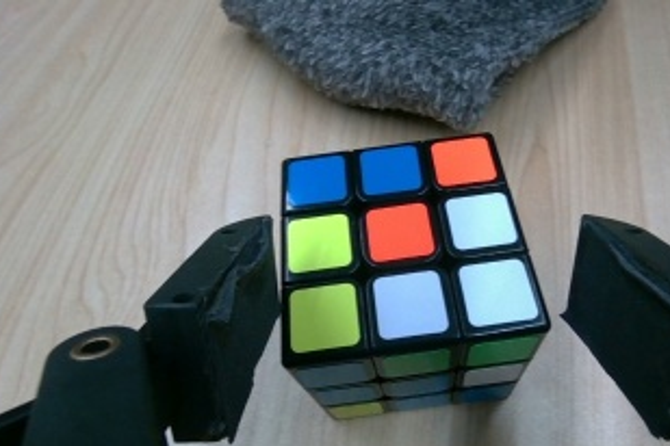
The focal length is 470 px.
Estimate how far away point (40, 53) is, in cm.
24.9
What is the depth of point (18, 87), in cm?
23.6
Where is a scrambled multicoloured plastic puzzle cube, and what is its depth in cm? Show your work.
Pixel: (406, 265)
Edges: (283, 292), (530, 261)
Span in the image = sqrt((530 - 283)^2 + (292 - 261)^2) = 249 px
Real span ≈ 5.0 cm
Distance = focal length * real span / span in the image = 470 * 5.0 / 249 = 9.4 cm
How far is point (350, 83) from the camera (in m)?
0.184
